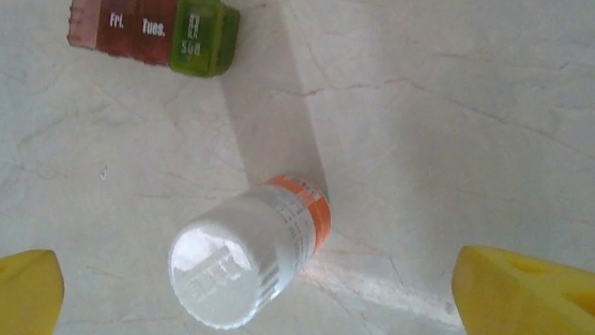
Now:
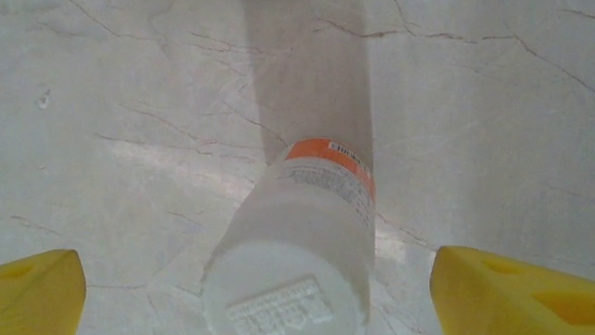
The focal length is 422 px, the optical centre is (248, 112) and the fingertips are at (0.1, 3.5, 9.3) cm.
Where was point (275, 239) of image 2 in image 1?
[204, 225]
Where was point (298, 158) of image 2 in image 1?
[255, 187]
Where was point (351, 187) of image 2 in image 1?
[281, 199]
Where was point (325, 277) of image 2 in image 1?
[234, 245]
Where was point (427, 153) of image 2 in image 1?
[365, 176]
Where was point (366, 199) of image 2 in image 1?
[297, 209]
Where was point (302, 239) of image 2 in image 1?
[220, 224]
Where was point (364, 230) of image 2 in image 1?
[277, 222]
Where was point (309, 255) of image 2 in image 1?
[222, 232]
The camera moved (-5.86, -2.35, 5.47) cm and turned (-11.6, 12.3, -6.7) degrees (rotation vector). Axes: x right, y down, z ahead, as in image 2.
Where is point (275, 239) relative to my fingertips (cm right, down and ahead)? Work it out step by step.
Match in image 1: (204, 225)
Lens distortion: small
Without the rotation = (204, 225) rotated by (11.6, -12.3, 6.7) degrees = (103, 129)
Disparity in x = 103 − 275 = -172 px
Pixels from centre = 103 − 248 = -145 px
Depth = (focal length × move right − pixels from centre × move ahead) ÷ disparity = (422 × (-5.86) − (-145) × 5.47) ÷ (-172) = (-2472.92 − (-793.15)) ÷ (-172) = -1679.77 ÷ (-172) = 9.8 cm
Right of the camera = (x − centre x) × depth ÷ focal length = (275 − 248) × 9.8 ÷ 422 = 0.6 cm
Down from the camera = (y − centre y) × depth ÷ focal length = (239 − 112) × 9.8 ÷ 422 = 2.9 cm
From the fingertips = (right, down, depth) − fingertips = (0.6, 2.9, 9.8) − (0.1, 3.5, 9.3) = (0.5, -0.6, 0.5) cm
Would closing now pinch that exact spot? maybe
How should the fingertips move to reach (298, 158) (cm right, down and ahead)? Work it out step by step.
Match in image 1: (255, 187)
Lens distortion: small
Without the rotation = (255, 187) rotated by (11.6, -12.3, 6.7) degrees = (160, 96)
Disparity in x = 160 − 298 = -138 px
Pixels from centre = 160 − 248 = -88 px
Depth = (focal length × move right − pixels from centre × move ahead) ÷ disparity = (422 × (-5.86) − (-88) × 5.47) ÷ (-138) = (-2472.92 − (-481.36)) ÷ (-138) = -1991.56 ÷ (-138) = 14.4 cm
Right of the camera = (x − centre x) × depth ÷ focal length = (298 − 248) × 14.4 ÷ 422 = 1.7 cm
Down from the camera = (y − centre y) × depth ÷ focal length = (158 − 112) × 14.4 ÷ 422 = 1.6 cm
From the fingertips = (right, down, depth) − fingertips = (1.7, 1.6, 14.4) − (0.1, 3.5, 9.3) = (1.6, -1.9, 5.1) cm
Would closing now pinch that exact spot? no
